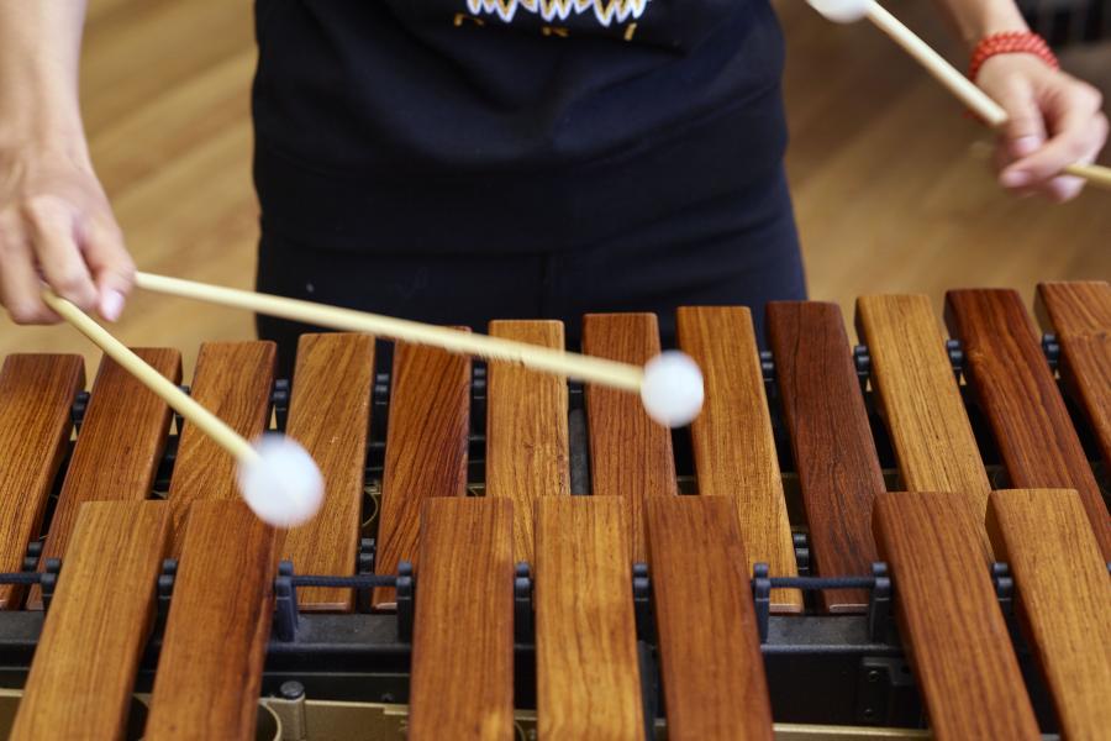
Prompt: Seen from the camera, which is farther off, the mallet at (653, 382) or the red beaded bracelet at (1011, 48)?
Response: red beaded bracelet

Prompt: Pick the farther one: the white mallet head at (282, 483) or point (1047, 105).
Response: point (1047, 105)

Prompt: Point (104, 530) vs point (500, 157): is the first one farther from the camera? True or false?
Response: False.

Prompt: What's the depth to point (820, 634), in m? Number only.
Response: 1.35

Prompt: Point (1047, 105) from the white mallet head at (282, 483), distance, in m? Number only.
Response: 0.57

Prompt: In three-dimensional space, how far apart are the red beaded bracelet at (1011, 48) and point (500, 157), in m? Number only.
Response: 0.35

